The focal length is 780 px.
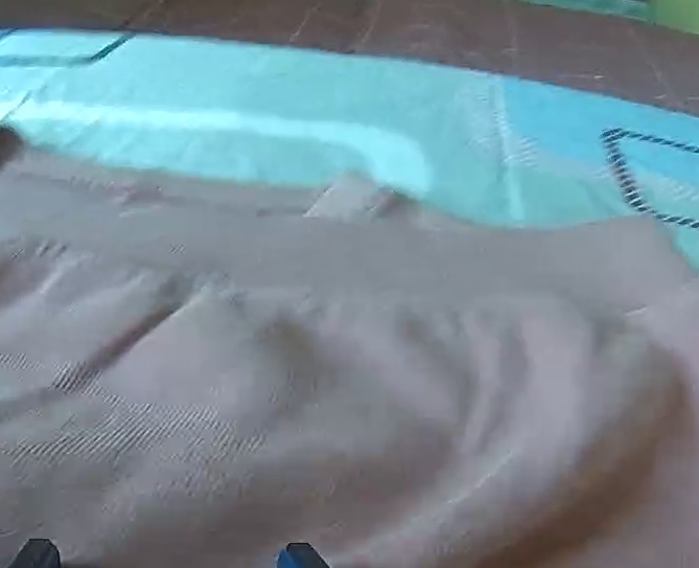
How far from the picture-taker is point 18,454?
0.18 meters

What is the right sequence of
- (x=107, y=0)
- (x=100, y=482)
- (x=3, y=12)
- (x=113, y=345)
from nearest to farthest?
(x=100, y=482) < (x=113, y=345) < (x=3, y=12) < (x=107, y=0)

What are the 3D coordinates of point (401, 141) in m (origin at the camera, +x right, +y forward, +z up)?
(0.027, 0.381, 0.070)

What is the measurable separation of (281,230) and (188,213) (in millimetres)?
39

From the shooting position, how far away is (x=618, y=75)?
1314 millimetres

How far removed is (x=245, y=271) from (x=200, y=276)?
0.051 ft

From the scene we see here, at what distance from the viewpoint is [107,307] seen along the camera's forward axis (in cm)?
24.0

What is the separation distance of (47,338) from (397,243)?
0.13 m

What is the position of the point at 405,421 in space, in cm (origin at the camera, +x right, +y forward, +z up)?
(1.6, 21.2, -3.7)

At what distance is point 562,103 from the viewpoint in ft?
1.49

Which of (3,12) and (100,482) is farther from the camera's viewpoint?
(3,12)

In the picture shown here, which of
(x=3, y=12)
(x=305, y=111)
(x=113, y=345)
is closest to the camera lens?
(x=113, y=345)

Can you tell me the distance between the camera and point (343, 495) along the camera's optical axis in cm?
18.5

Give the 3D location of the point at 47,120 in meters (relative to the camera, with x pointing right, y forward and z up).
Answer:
(-0.153, 0.378, 0.088)

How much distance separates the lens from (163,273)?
0.26 meters

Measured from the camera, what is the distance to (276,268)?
0.27 meters

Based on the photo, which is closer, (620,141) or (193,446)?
(193,446)

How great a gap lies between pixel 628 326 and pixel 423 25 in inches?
51.51

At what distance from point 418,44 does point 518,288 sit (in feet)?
3.74

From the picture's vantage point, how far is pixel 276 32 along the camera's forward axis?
59.49 inches

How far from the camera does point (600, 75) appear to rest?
1.30m

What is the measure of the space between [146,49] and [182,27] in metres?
1.12
